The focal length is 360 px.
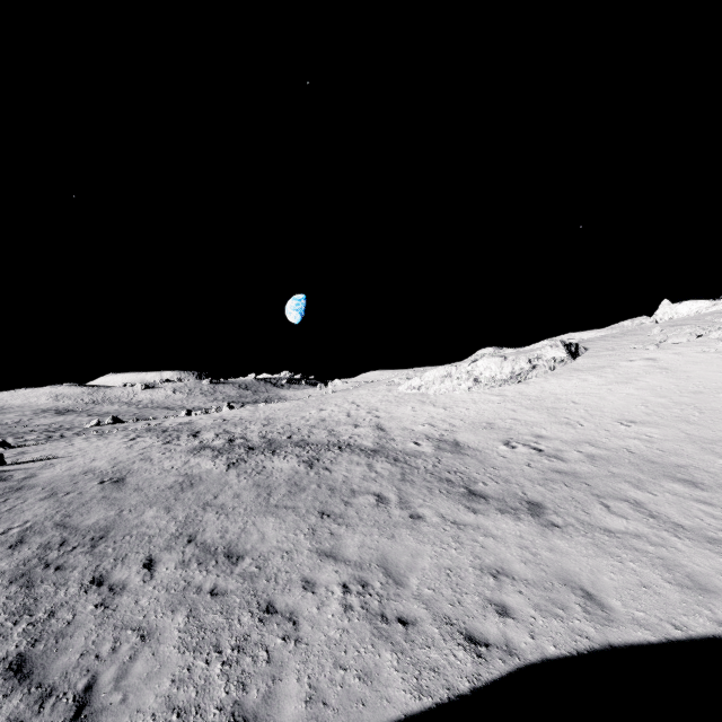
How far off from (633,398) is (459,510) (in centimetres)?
1537

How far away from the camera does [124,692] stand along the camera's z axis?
18.6ft

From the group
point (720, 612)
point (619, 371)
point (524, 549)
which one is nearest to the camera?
point (720, 612)

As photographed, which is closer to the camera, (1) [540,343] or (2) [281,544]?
(2) [281,544]

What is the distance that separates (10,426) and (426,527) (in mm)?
73441

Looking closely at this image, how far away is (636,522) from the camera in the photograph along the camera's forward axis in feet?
33.7

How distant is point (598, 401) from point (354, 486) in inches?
639

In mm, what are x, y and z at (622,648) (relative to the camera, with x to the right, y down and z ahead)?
(4651, 5114, 6430)

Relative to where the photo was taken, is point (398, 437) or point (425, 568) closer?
point (425, 568)

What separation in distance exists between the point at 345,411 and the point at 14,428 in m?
55.7

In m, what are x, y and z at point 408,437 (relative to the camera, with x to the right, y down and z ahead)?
(2.70, 4.28, 20.30)

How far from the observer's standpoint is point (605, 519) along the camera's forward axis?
416 inches

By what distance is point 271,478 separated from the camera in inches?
581

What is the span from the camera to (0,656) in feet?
20.6

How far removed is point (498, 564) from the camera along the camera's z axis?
879 cm

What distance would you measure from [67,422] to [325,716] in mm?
74849

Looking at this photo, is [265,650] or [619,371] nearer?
[265,650]

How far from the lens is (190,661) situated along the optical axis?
6211 millimetres

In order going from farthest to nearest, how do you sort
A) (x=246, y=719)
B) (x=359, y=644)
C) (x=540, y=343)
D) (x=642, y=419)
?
(x=540, y=343), (x=642, y=419), (x=359, y=644), (x=246, y=719)

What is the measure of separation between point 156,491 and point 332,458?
733 centimetres

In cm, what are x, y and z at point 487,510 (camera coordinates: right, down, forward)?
(403, 474, 1145)

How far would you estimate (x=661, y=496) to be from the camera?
11594mm

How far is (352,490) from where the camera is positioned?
13.5 metres
